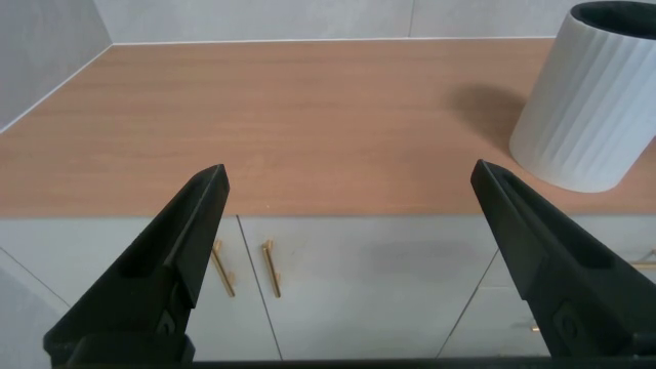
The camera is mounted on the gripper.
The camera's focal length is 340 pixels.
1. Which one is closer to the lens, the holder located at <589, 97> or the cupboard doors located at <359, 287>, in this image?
The holder.
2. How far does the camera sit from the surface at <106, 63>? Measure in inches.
31.9 inches.
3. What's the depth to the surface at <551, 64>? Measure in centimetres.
41.3 centimetres.
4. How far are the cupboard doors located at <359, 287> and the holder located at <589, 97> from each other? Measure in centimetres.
45.5 centimetres.
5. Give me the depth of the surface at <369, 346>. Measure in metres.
0.918 metres.
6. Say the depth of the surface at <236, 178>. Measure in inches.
19.0 inches.
